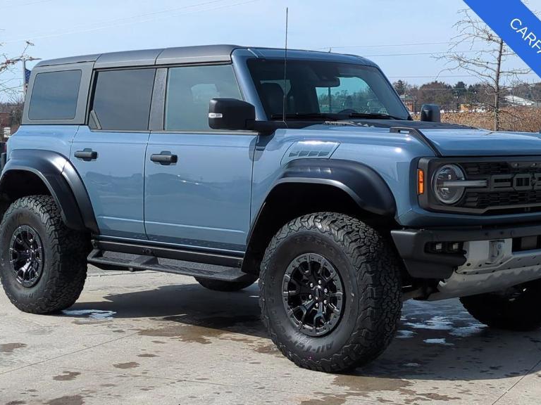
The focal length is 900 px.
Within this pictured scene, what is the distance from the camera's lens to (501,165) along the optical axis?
18.2 feet

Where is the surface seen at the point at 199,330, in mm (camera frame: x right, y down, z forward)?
(-550, 998, 6981)

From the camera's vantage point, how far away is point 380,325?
210 inches

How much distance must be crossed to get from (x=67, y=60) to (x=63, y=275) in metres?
1.95

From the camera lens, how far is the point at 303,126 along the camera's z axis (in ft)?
20.4

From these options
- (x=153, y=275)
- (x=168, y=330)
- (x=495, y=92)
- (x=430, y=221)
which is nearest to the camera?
(x=430, y=221)

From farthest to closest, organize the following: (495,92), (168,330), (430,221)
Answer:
(495,92)
(168,330)
(430,221)

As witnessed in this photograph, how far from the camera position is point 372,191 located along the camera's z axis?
17.5 ft

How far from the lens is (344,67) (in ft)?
23.3

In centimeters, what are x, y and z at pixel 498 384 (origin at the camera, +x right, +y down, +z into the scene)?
(136, 109, 537)

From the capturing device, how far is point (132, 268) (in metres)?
7.10

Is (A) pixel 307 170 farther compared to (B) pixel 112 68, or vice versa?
(B) pixel 112 68

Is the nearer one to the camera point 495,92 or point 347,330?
point 347,330

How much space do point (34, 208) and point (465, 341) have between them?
3655mm

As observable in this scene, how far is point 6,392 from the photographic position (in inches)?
204

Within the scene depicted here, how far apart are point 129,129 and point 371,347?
2.86 m

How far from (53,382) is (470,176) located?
2786mm

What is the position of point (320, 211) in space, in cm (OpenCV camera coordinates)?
(33, 6, 587)

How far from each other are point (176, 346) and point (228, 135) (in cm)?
155

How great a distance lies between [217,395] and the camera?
509 centimetres

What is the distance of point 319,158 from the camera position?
565 cm

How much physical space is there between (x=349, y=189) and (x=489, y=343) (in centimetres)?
197
